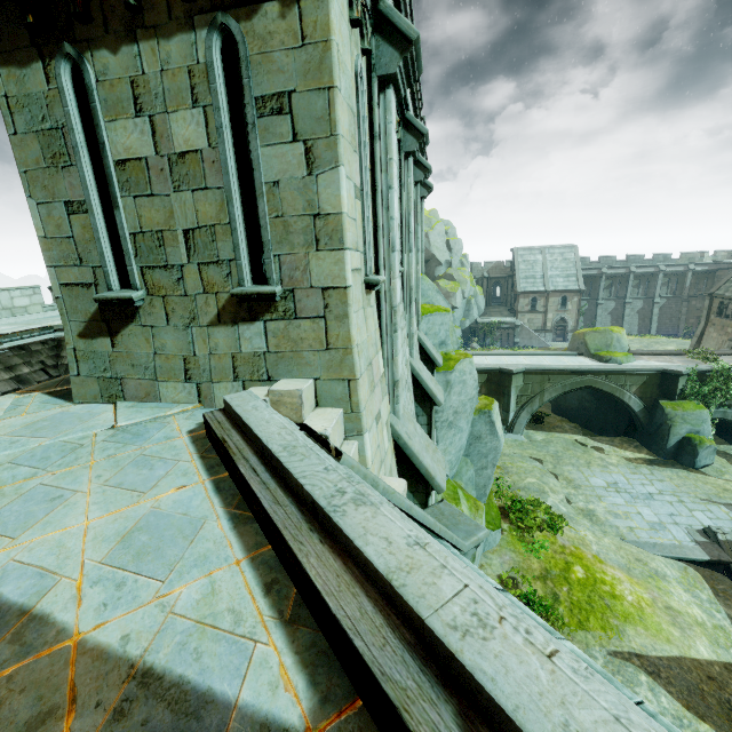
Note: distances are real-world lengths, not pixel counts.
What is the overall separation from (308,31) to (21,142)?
3181 millimetres

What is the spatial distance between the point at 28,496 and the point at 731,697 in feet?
56.2

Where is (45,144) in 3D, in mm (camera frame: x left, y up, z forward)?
(3248, 2240, 3705)

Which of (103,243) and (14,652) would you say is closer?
(14,652)

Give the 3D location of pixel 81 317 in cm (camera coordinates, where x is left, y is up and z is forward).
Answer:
(329, 56, 423)

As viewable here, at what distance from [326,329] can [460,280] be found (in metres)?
51.7

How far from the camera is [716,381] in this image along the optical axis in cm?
2134

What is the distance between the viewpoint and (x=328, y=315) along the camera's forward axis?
3664 mm

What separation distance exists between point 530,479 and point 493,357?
385 inches

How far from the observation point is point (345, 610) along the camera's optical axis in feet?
4.69

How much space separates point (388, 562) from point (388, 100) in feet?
16.5

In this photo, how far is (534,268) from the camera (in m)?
52.8

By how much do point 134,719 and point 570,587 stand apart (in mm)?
15215

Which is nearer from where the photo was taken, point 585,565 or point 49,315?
point 585,565

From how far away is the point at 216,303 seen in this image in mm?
3859

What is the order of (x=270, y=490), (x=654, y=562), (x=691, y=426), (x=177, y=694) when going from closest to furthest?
(x=177, y=694), (x=270, y=490), (x=654, y=562), (x=691, y=426)

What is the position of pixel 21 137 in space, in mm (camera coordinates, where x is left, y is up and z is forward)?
(3517, 2327, 3732)

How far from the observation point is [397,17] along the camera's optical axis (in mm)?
4008

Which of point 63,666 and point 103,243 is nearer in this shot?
point 63,666

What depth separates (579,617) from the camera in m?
11.7

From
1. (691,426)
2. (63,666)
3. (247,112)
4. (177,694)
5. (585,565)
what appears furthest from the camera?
(691,426)

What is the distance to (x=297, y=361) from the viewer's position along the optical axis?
3.84 metres

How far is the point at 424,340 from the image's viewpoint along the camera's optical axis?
11.8m
